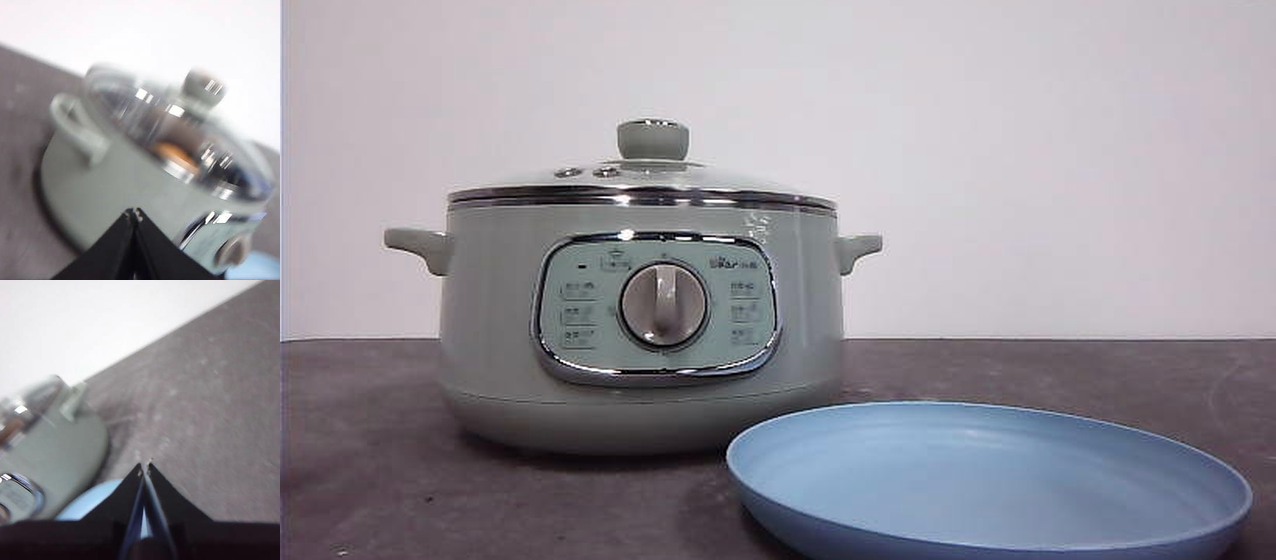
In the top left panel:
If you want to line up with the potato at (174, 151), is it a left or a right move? Right!
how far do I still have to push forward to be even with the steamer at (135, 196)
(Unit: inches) That'd be 4.9 in.
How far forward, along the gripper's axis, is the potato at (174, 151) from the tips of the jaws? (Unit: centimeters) 25.7 cm from the fingertips.
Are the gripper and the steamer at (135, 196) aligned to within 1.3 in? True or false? False.
